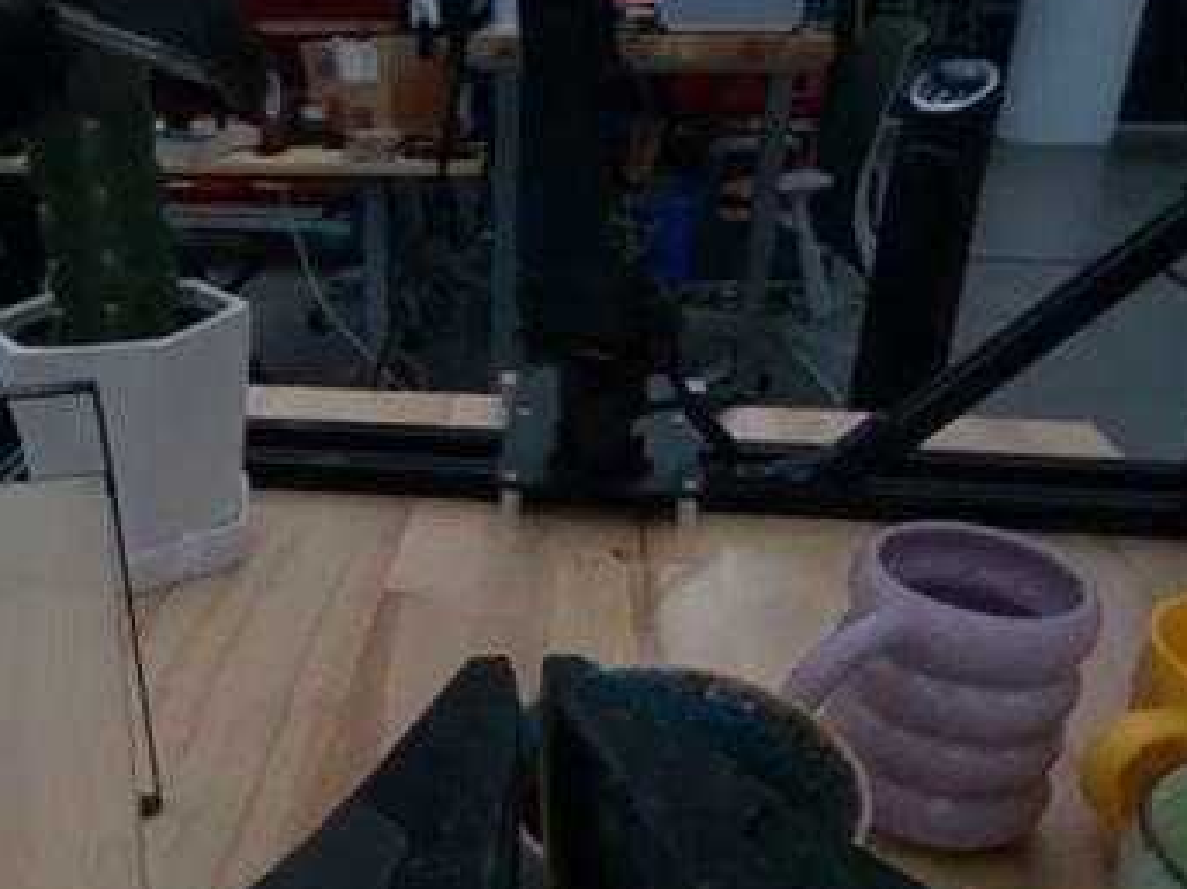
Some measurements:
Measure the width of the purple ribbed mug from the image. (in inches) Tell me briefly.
The purple ribbed mug has a width of 3.7 inches.
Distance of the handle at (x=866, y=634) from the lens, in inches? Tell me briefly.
Looking through the camera, the handle at (x=866, y=634) is about 15.3 inches away.
